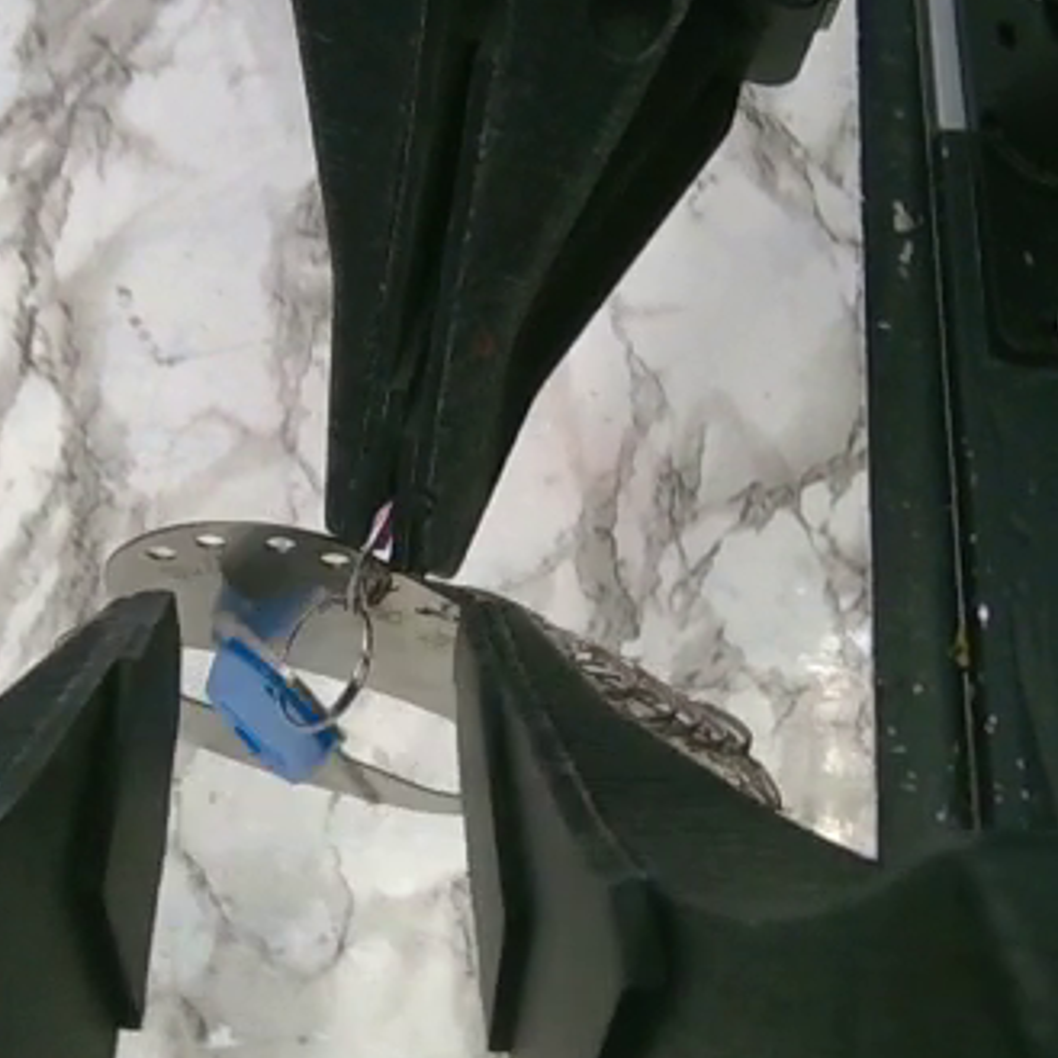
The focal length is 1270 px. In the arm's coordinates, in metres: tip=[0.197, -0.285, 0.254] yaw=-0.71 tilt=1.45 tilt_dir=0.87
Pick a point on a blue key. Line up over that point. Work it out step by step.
Blue key: at (287, 731)
Going straight down, the gripper lands at: (453, 1006)
Error right in the image: about -0.010 m
Error up in the image: about 0.001 m
Image right, in the arm's axes = (cos(yaw), sin(yaw)) = (cos(-0.71), sin(-0.71)) = (0.758, -0.652)
Image up, in the arm's axes = (-sin(yaw), cos(yaw)) = (0.652, 0.758)
Move = error right * image right + error up * image up = -0.010 * (0.758, -0.652) + 0.001 * (0.652, 0.758) = (-0.007, 0.007) m
New position = tip + move = (0.197, -0.285) + (-0.007, 0.007) = (0.190, -0.278) m
Distance to move = sqrt((-0.007)^2 + 0.007^2) = 0.010 m
Lined up before moving (within 0.02 m)? 0.010 < 0.02, so yes
